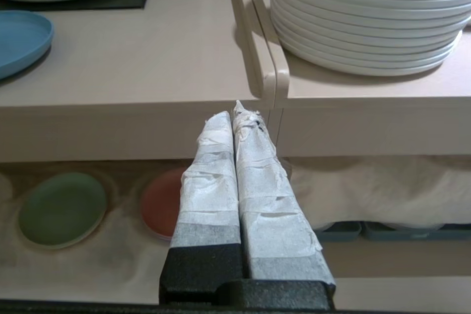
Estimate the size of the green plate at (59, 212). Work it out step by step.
Real size ≈ 19.1 cm
Endpoints: (31, 241), (94, 179)
Apparent size = sqrt((94 - 31)^2 + (241 - 179)^2) = 88 px
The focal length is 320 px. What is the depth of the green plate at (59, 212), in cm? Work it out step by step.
Distance from the camera = focal length * real size / apparent size = 320 * 19.1 / 88 = 69.5 cm
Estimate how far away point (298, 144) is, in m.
0.40
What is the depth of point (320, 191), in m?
0.61
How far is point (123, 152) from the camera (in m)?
0.40
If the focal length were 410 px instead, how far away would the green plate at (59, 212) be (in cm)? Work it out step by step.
Distance from the camera = focal length * real size / apparent size = 410 * 19.1 / 88 = 89.0 cm
